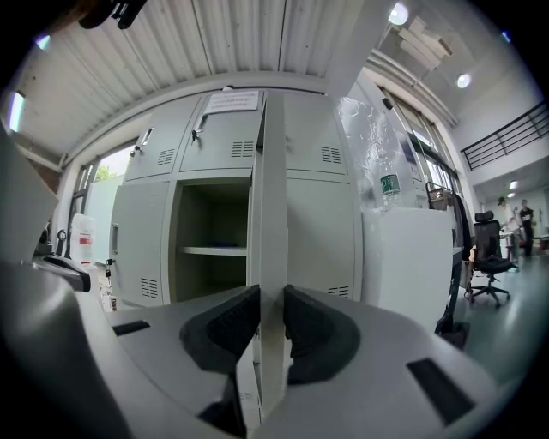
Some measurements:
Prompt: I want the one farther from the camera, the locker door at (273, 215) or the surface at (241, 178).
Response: surface at (241, 178)

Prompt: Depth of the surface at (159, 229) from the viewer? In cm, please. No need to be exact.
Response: 32

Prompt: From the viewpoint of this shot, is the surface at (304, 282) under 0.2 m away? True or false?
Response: False

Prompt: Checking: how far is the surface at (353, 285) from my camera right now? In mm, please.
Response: 324

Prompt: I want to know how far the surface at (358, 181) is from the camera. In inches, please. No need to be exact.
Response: 15

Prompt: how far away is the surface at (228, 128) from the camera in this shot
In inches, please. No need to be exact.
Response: 15

